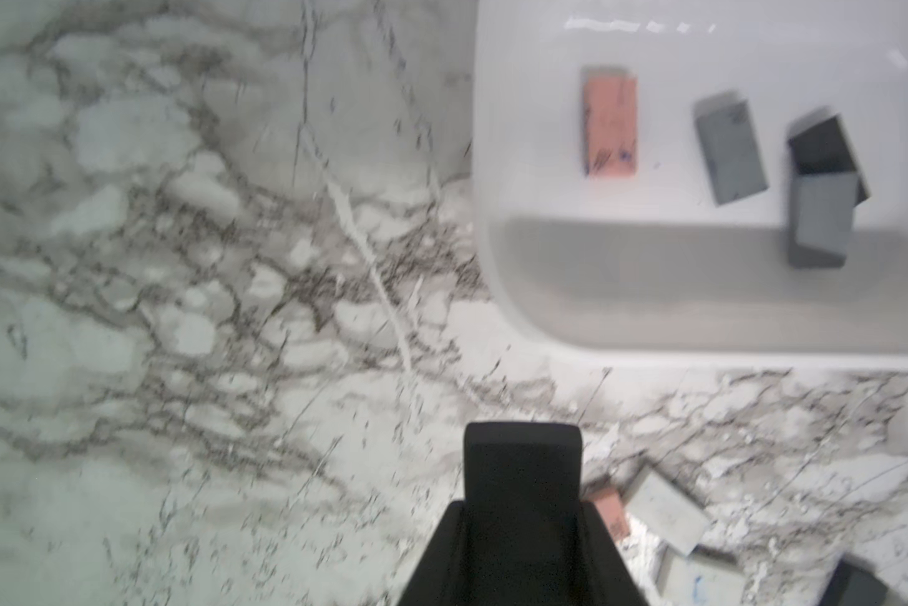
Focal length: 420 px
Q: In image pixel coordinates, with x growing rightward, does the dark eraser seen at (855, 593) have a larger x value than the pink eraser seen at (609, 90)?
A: yes
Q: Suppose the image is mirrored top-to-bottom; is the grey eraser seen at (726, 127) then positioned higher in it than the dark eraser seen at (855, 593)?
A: no
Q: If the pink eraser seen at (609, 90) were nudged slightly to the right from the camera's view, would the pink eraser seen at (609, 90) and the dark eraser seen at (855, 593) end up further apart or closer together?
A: closer together
